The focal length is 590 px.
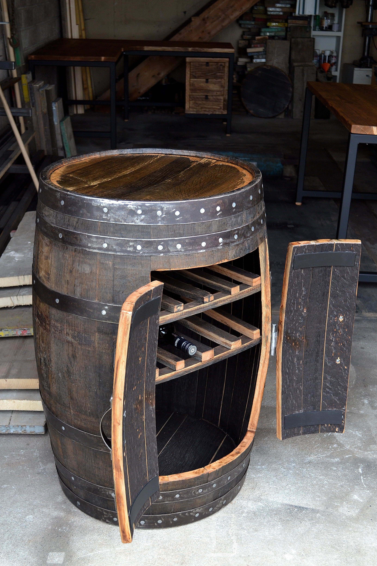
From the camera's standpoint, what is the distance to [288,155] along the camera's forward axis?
242 inches

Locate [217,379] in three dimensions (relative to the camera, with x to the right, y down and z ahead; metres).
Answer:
(0.12, 0.40, 2.46)

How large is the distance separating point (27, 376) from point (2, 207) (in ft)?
6.15

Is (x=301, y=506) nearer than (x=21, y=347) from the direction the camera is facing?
Yes

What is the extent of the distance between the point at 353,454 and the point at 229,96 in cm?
548

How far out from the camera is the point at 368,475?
7.30 ft

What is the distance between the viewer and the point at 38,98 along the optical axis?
509 centimetres

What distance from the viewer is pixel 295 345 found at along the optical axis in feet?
6.65

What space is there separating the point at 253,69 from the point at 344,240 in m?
6.80

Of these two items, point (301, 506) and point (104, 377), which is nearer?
point (104, 377)

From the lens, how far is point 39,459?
2269mm

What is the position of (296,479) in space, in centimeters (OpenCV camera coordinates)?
(40, 74, 221)

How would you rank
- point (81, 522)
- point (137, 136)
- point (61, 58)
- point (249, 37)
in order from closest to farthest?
point (81, 522)
point (61, 58)
point (137, 136)
point (249, 37)

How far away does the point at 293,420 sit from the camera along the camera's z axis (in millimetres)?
2114

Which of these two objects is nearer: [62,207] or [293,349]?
[62,207]

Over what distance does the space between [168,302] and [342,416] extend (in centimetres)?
86

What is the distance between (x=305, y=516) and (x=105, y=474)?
2.34 feet

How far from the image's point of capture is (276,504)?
2088 millimetres

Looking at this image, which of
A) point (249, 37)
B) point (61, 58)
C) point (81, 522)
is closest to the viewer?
point (81, 522)

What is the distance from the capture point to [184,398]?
2550mm

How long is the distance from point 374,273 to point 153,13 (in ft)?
21.2

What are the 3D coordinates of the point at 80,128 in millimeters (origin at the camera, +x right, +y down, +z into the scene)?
(-1279, -1827, 7049)

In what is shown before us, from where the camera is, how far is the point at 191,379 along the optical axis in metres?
2.53
